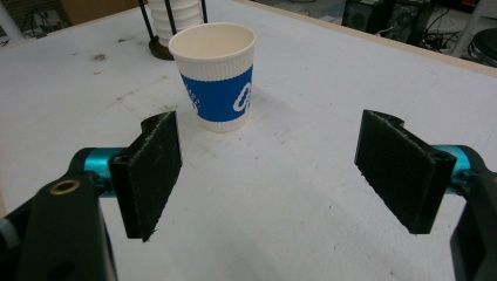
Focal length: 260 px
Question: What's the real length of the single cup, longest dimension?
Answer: 10.8 centimeters, roughly.

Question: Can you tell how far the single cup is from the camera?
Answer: The depth is 21.7 centimeters.

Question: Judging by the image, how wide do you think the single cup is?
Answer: My estimate is 6.3 centimeters.

